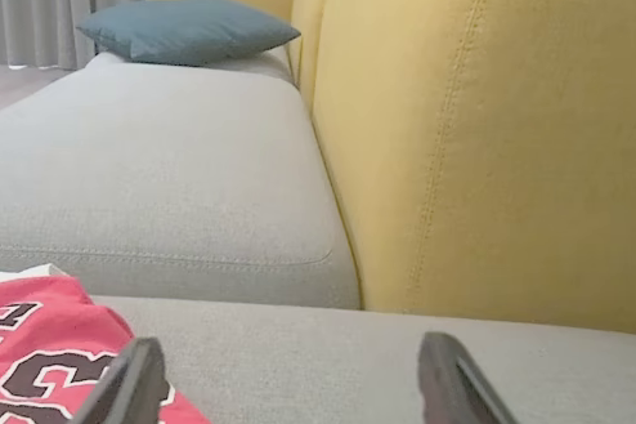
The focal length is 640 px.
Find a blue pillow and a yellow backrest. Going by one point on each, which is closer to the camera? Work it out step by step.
Blue pillow: at (197, 30), depth: about 162.0 cm
Yellow backrest: at (552, 71), depth: about 48.7 cm
Comparison: 48.7 < 162.0
Closer: yellow backrest
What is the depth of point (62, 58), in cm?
353.2
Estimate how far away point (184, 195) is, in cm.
69.4
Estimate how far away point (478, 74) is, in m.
0.50
